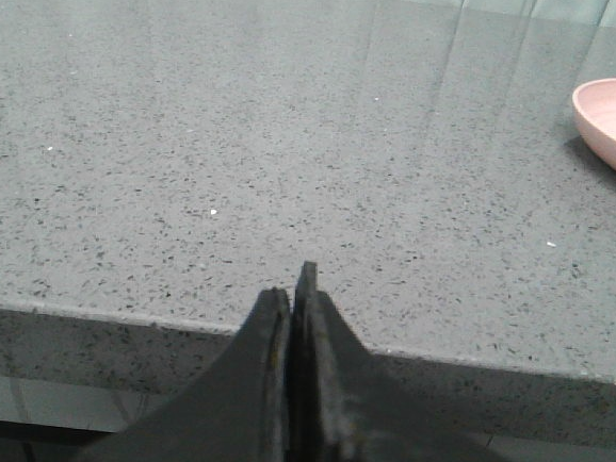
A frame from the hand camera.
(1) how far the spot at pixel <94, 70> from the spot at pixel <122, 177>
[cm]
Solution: Just about 15.3cm.
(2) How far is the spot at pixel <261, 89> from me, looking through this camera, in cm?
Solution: That's 37.3cm.
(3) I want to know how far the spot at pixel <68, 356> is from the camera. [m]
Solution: I'd estimate 0.186m.
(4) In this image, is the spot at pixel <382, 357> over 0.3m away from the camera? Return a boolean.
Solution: False
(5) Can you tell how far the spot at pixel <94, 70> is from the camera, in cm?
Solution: Roughly 36.4cm.
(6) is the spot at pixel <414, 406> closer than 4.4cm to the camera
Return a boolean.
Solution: False
